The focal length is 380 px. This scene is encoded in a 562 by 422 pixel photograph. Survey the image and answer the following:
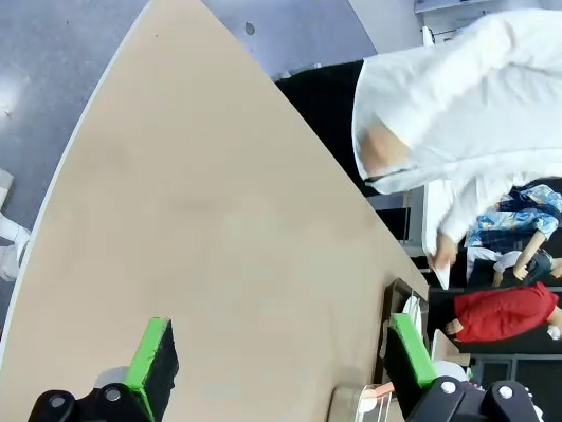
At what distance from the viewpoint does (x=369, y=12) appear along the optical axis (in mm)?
3309

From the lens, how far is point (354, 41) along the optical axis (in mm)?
3125

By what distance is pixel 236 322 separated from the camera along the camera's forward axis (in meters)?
0.407

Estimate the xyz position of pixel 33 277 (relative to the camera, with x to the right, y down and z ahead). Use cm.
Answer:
(-17.3, 4.6, 22.8)

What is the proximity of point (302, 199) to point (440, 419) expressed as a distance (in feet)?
1.527

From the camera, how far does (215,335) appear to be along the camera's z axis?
37.7 cm

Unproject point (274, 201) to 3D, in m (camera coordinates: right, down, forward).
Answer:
(-0.008, -0.012, 0.482)

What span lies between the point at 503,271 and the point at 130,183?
2.687 meters

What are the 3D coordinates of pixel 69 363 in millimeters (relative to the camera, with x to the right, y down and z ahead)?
(-158, 114, 242)

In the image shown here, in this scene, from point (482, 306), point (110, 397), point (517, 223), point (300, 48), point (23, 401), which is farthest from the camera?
point (300, 48)

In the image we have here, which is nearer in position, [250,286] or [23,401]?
[23,401]

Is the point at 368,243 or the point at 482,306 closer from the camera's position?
the point at 368,243

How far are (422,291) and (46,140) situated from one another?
1.235 metres

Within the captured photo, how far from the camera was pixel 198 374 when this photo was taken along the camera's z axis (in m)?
0.352

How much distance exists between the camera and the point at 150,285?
316 mm

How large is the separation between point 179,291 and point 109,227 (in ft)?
0.309

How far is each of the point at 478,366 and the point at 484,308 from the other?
8.285 ft

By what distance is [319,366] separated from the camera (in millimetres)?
559

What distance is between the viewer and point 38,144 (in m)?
0.937

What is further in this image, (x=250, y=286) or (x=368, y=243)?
(x=368, y=243)

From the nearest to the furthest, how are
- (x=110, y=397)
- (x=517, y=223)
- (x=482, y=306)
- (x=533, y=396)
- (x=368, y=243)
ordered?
(x=110, y=397) < (x=368, y=243) < (x=517, y=223) < (x=482, y=306) < (x=533, y=396)

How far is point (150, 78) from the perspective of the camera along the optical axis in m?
0.327

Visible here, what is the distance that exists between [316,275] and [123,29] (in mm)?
1157
